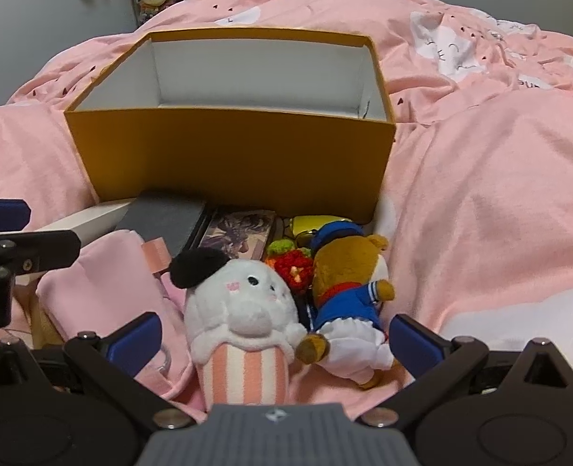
Which would the camera see as farther away: point (x=134, y=279) or point (x=205, y=244)?

I'd go with point (x=205, y=244).

What's the 3D distance point (x=258, y=313) to point (x=354, y=144)?

roughly 15.6 cm

Find the distance between point (x=462, y=79) and the camera.

Around 53.9 cm.

How far away from the viewer does point (x=354, y=144) sit?

It's about 27.8 cm away.

